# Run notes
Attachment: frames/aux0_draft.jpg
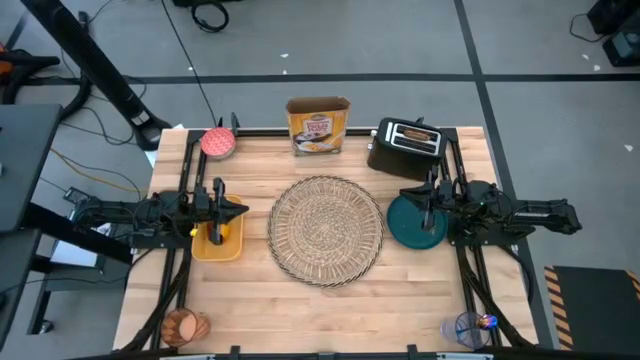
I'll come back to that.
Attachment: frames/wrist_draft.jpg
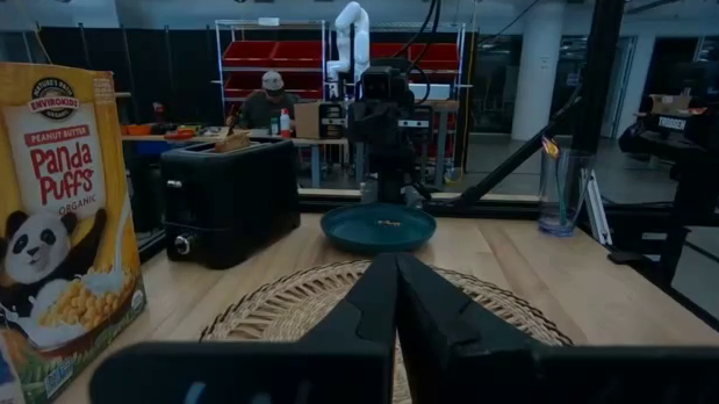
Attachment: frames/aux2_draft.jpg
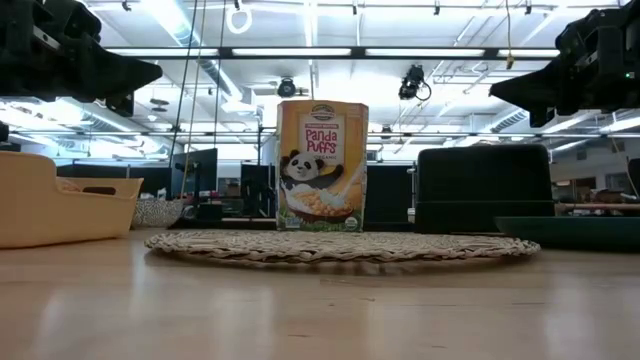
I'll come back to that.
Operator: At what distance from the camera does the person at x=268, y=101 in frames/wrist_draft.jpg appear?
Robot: ~3.28 meters
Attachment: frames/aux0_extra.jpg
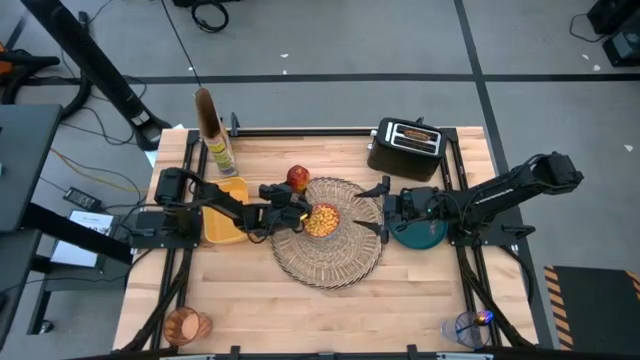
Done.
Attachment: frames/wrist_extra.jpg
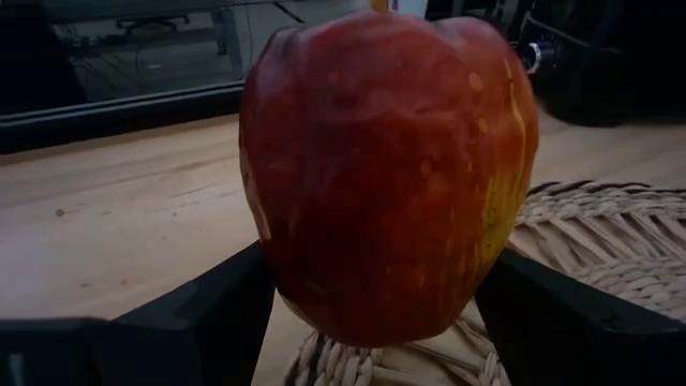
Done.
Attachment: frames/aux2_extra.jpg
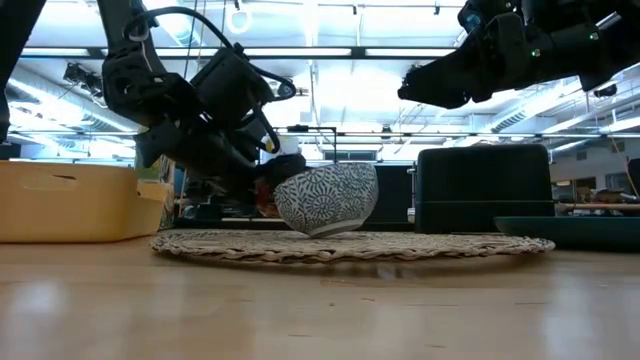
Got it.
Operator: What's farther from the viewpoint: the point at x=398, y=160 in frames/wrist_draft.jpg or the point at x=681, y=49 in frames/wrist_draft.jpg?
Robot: The point at x=681, y=49 in frames/wrist_draft.jpg
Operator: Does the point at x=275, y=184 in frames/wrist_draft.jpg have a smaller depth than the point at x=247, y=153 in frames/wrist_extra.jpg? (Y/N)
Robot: N
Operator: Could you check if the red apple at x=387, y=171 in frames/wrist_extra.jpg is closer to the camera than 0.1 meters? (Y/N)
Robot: Y
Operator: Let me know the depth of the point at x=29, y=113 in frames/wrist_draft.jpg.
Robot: ~0.28 meters
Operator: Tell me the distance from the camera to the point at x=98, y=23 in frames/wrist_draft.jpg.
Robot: ~4.70 meters
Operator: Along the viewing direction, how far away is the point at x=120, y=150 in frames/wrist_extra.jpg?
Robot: ~0.24 meters
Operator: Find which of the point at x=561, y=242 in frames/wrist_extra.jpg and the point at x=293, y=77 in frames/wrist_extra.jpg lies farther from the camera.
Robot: The point at x=561, y=242 in frames/wrist_extra.jpg
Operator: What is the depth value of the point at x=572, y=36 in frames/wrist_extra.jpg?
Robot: ~0.28 meters
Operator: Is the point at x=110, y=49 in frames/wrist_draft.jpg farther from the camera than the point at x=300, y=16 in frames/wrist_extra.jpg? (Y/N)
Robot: Y
